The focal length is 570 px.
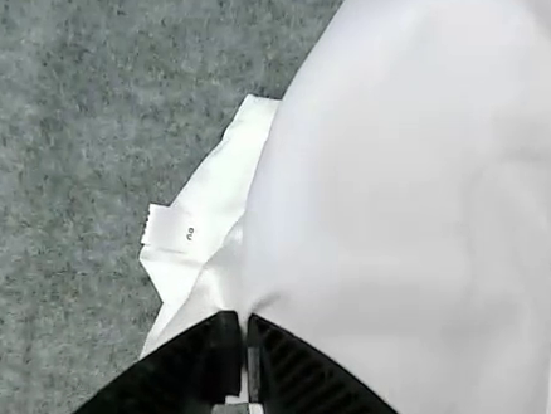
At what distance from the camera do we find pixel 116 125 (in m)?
0.205

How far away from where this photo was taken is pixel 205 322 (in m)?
0.128

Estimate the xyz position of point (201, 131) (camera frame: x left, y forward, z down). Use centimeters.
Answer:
(2.7, 20.9, -2.7)

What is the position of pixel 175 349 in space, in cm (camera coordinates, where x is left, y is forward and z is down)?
(2.0, 11.5, 2.9)

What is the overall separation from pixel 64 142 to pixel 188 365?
0.123 m

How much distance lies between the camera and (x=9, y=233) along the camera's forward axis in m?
0.208

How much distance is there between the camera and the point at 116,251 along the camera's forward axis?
0.694 ft

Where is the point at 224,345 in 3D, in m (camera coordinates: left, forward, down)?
(0.011, 0.120, 0.029)

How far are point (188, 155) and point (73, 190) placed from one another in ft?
0.142

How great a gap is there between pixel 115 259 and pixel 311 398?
130mm

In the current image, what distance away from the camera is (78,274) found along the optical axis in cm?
21.1

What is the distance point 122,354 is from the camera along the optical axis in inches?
8.48

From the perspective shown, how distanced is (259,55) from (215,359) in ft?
0.408

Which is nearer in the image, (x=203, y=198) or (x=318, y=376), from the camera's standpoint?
(x=318, y=376)

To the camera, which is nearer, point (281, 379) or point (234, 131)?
point (281, 379)

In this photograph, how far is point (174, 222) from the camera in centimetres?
20.0

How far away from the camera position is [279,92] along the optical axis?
0.688ft

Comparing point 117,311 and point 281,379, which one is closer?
point 281,379

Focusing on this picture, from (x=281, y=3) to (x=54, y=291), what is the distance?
133mm

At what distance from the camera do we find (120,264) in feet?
0.695
